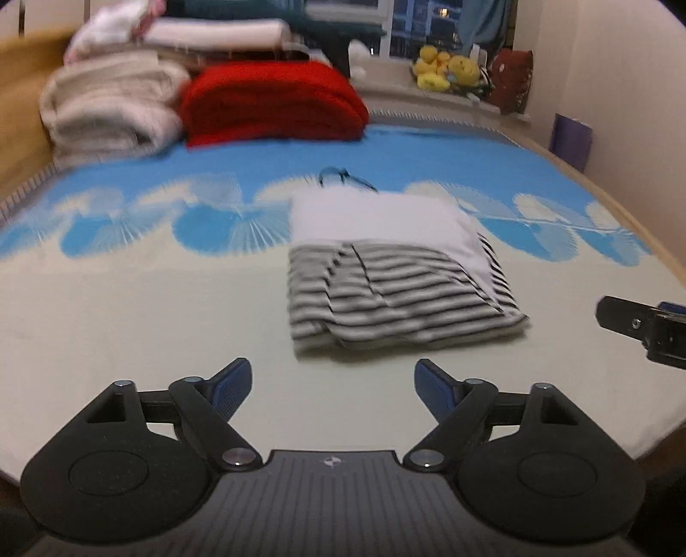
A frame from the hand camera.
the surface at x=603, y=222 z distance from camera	660 mm.
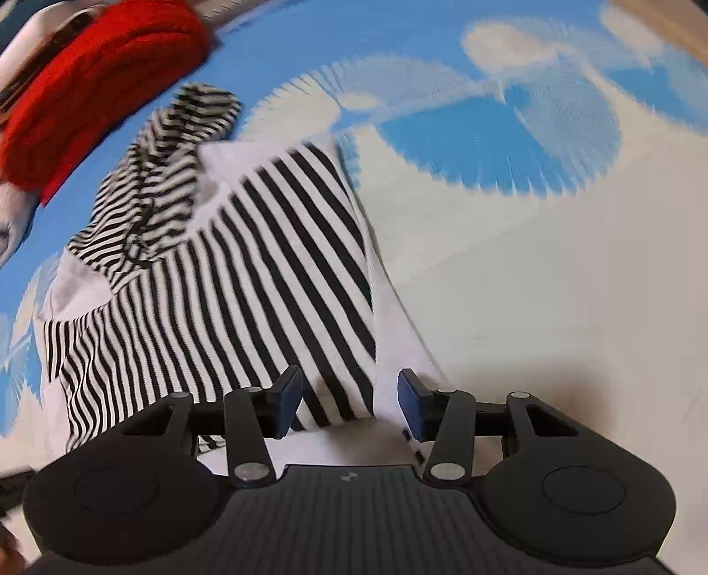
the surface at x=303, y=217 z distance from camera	245 mm.
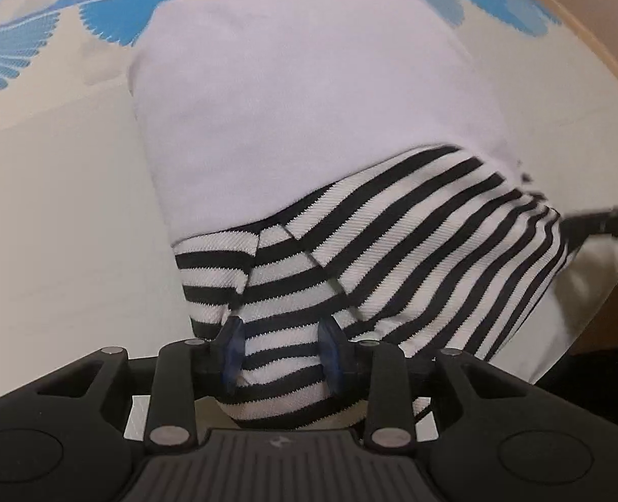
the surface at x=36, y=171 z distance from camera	203 mm.
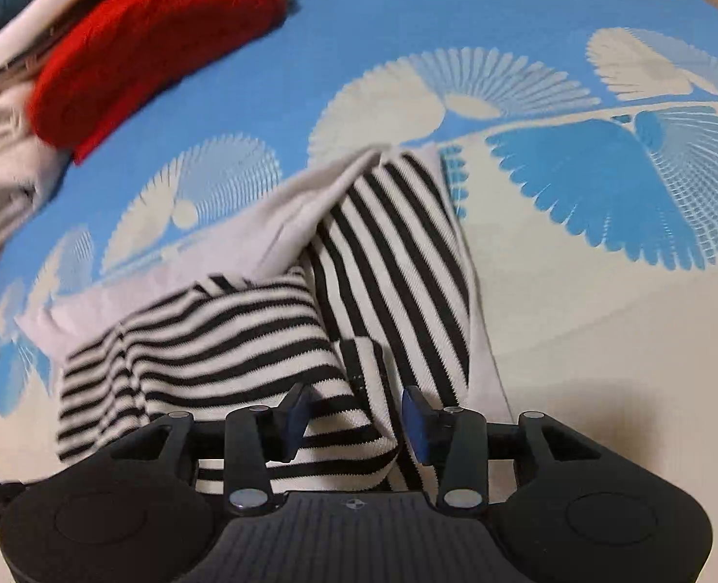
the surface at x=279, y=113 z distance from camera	371 mm.
